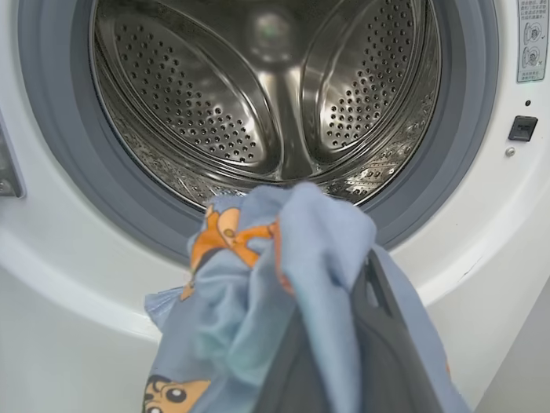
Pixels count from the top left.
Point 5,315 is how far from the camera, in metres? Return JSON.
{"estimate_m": 0.364}
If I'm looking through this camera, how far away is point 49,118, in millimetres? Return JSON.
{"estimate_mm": 281}
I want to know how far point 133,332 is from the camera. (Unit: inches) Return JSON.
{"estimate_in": 15.1}
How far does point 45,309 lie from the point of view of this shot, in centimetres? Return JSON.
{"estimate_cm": 36.2}
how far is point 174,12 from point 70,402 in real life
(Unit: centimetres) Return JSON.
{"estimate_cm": 47.1}
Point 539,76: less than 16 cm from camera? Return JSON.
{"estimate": false}
